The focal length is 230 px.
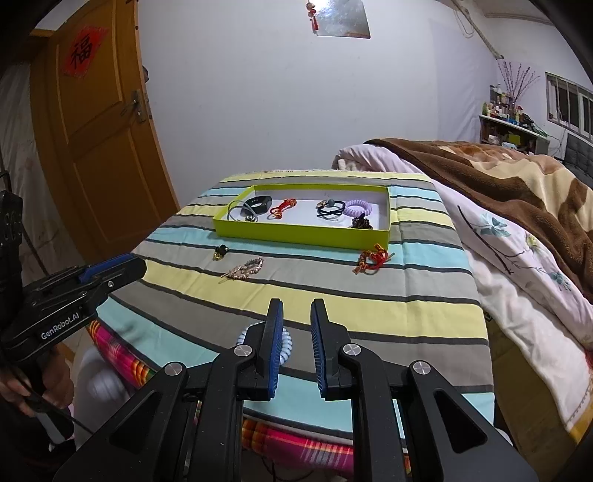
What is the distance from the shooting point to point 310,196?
0.443 meters

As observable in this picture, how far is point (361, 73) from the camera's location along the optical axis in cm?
115.4

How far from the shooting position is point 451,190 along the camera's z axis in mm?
490

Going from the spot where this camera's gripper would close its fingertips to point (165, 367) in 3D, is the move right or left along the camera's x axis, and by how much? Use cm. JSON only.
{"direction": "left", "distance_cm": 4.7}

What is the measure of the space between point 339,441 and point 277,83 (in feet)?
5.068

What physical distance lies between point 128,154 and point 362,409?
4.389ft

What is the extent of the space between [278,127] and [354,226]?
1.241 m

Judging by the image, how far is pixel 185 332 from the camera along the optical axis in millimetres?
222

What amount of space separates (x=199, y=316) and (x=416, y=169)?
0.668 meters

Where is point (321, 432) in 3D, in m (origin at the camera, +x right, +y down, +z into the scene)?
(0.020, 0.137, 0.129)

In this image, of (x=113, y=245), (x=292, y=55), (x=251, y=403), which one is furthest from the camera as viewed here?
(x=113, y=245)

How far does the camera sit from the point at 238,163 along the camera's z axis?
4.552 feet

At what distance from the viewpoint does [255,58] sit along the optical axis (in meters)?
1.014

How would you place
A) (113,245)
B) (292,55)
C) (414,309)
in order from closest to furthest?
(414,309), (292,55), (113,245)

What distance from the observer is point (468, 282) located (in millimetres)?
217

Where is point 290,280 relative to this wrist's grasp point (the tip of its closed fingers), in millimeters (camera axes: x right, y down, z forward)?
(-7, 2, 146)

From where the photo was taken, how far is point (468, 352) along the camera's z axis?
5.98 inches

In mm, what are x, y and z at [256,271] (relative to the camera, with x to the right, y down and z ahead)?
(-50, 30, 296)

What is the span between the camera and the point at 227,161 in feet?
4.479

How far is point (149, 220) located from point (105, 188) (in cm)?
36.5

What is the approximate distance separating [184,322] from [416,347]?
248 millimetres

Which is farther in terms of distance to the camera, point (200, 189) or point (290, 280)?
point (200, 189)

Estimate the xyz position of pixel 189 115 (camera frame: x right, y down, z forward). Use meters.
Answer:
(-0.655, -0.835, 1.137)

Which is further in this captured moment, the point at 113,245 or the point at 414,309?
the point at 113,245

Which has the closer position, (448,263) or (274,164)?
(448,263)

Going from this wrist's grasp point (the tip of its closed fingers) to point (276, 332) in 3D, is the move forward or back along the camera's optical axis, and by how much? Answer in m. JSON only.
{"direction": "back", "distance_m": 0.038}

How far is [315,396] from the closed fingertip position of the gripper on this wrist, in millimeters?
88
